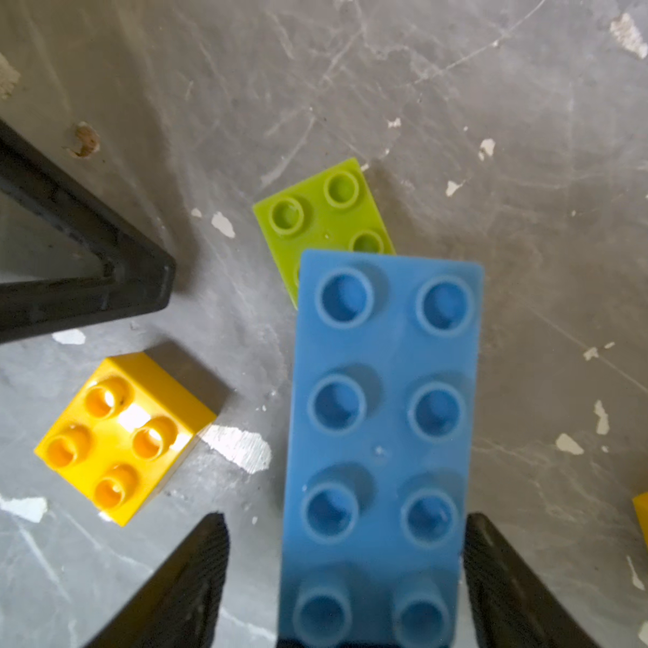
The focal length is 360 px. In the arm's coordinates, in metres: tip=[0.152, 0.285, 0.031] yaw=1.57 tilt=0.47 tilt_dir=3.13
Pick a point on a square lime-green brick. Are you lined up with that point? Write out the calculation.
Square lime-green brick: pixel (322, 214)
Going straight down, the gripper lands at: (342, 531)
Offset right in the image ~ -0.005 m
Offset up in the image ~ 0.079 m
Image right, in the arm's axes = (cos(yaw), sin(yaw)) = (cos(1.57), sin(1.57)) = (0.001, 1.000)
Image up, in the arm's axes = (-sin(yaw), cos(yaw)) = (-1.000, 0.001)
Move = offset right * image right + offset up * image up = -0.005 * (0.001, 1.000) + 0.079 * (-1.000, 0.001) = (-0.079, -0.005) m
Goal = tip + move = (0.152, 0.285) + (-0.079, -0.005) = (0.073, 0.280) m
Length of the move = sqrt((-0.079)**2 + (-0.005)**2) = 0.079 m
Lined up (within 0.02 m)? 0.079 >= 0.02, so no
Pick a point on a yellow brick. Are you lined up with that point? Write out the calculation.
Yellow brick: pixel (123, 433)
Going straight down, the gripper lands at: (342, 531)
Offset right in the image ~ -0.060 m
Offset up in the image ~ 0.023 m
Image right, in the arm's axes = (cos(yaw), sin(yaw)) = (cos(1.57), sin(1.57)) = (0.001, 1.000)
Image up, in the arm's axes = (-sin(yaw), cos(yaw)) = (-1.000, 0.001)
Move = offset right * image right + offset up * image up = -0.060 * (0.001, 1.000) + 0.023 * (-1.000, 0.001) = (-0.023, -0.060) m
Goal = tip + move = (0.152, 0.285) + (-0.023, -0.060) = (0.129, 0.225) m
Length of the move = sqrt((-0.023)**2 + (-0.060)**2) = 0.064 m
Lined up (within 0.02 m)? 0.064 >= 0.02, so no
